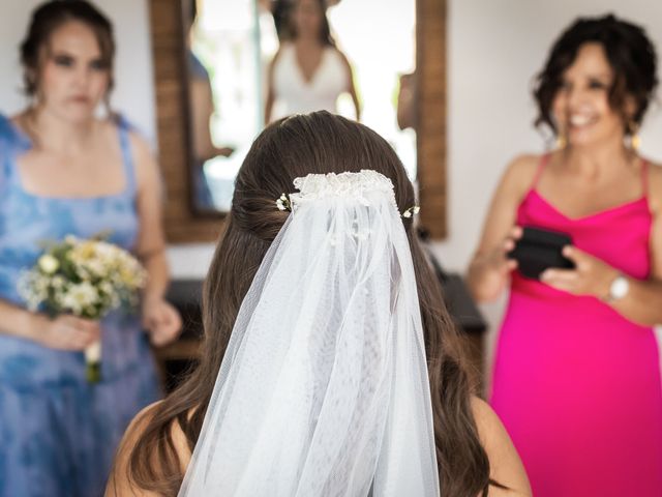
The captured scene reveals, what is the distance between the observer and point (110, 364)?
253 cm

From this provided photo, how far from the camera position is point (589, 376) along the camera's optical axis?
7.32 feet

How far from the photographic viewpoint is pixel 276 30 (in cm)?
318

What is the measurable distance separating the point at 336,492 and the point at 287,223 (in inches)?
16.1

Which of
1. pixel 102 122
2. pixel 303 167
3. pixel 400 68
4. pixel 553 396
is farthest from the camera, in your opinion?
pixel 400 68

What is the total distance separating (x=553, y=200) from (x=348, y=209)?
1318 millimetres

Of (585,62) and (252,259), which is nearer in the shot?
(252,259)

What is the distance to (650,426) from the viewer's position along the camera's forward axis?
221 centimetres

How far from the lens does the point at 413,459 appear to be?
1187 mm

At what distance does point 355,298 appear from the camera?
1.16 meters

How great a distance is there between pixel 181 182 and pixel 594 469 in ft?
6.58

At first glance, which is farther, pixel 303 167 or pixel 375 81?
pixel 375 81

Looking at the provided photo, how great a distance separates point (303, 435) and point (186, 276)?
242 centimetres

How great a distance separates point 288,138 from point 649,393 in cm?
150

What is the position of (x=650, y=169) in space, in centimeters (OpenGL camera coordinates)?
(90, 22, -223)

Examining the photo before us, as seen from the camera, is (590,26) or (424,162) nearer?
(590,26)

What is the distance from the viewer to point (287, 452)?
1.17 meters

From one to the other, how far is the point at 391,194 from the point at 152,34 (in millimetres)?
2314

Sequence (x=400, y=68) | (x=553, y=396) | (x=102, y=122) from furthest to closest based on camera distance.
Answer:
1. (x=400, y=68)
2. (x=102, y=122)
3. (x=553, y=396)

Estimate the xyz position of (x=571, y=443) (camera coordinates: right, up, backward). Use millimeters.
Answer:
(669, -543, -2203)

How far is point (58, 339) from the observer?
7.68 ft

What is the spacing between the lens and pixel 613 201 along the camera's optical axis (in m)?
2.24

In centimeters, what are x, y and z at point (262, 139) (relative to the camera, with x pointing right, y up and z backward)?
(-11, 17, -125)
